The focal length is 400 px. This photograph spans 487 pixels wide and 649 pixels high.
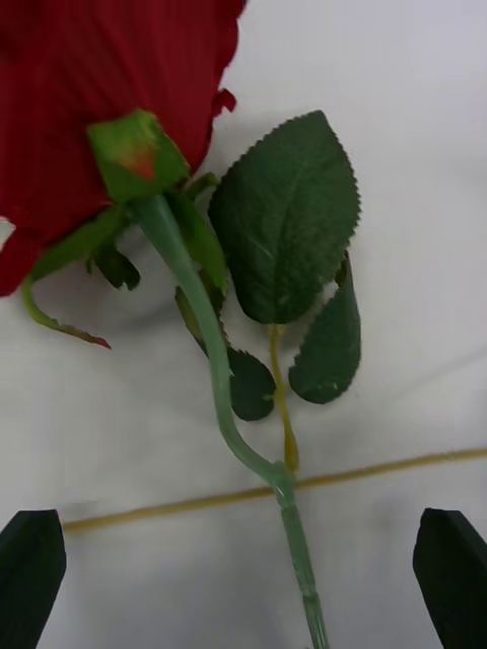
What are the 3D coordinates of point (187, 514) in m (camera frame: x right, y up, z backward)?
(-0.019, -0.067, -0.140)

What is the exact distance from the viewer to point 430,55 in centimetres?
16.4

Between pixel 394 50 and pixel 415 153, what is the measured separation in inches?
1.74

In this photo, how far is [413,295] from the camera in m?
0.156

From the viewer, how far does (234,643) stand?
136mm

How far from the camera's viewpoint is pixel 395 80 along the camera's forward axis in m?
0.161

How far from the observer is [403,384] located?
15.5 cm

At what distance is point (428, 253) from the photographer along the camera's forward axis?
15.8 centimetres

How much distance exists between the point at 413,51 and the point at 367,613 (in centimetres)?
22.1

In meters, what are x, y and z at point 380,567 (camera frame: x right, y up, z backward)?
(0.052, -0.091, -0.147)

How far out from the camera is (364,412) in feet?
0.498

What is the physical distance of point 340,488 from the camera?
148 millimetres

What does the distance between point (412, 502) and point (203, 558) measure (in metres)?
0.083

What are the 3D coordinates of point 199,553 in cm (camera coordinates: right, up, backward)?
(-1.5, -8.1, -13.9)

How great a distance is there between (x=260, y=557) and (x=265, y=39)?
7.73 inches

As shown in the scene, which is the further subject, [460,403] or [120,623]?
[460,403]

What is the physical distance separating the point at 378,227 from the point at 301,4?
9.5 cm

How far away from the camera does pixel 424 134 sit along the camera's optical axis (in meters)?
0.161

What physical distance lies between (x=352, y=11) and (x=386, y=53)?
0.070 feet

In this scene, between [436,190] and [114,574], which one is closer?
[114,574]
